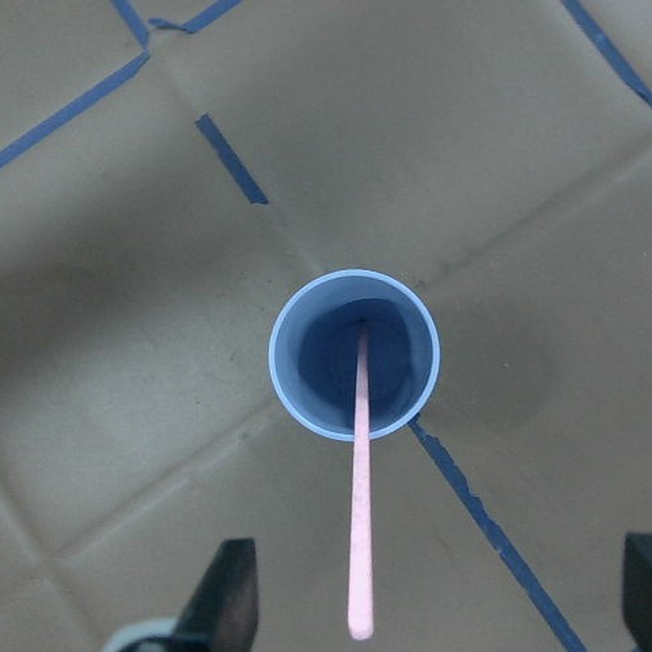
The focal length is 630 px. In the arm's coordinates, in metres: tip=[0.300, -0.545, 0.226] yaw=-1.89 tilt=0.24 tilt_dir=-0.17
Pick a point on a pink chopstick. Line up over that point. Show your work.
Pink chopstick: at (361, 621)
Going straight down, the gripper lands at: (426, 474)
Error right in the picture ≈ -0.023 m
Error up in the picture ≈ -0.029 m
Picture right, in the arm's axes = (cos(yaw), sin(yaw)) = (cos(-1.89), sin(-1.89)) = (-0.314, -0.949)
Picture up, in the arm's axes = (-sin(yaw), cos(yaw)) = (0.949, -0.314)
Move = error right * picture right + error up * picture up = -0.023 * (-0.314, -0.949) + (-0.029) * (0.949, -0.314) = (-0.020, 0.031) m
Goal = tip + move = (0.300, -0.545) + (-0.020, 0.031) = (0.280, -0.514) m
Distance to move = sqrt((-0.020)^2 + 0.031^2) = 0.037 m
Lined up before the move (within 0.02 m)? 0.037 >= 0.02, so no
